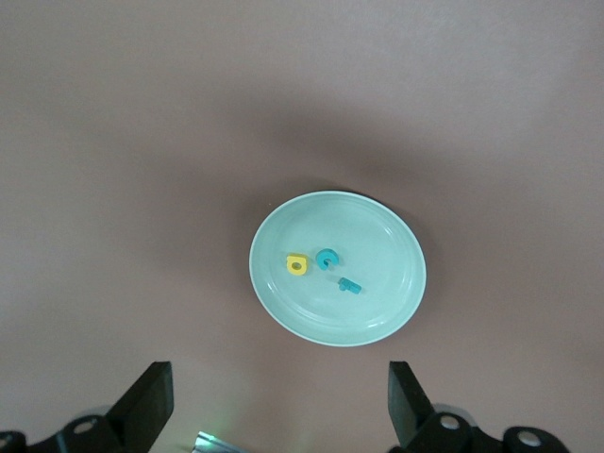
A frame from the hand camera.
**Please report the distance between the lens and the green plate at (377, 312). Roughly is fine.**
0.44 m

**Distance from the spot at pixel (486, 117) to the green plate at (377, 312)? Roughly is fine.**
0.24 m

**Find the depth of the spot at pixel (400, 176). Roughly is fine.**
0.38 m

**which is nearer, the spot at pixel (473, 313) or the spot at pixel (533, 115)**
the spot at pixel (533, 115)

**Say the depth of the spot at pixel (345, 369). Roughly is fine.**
0.49 m

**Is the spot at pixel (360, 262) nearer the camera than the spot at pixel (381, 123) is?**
no

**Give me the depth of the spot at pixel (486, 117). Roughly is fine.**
0.34 m

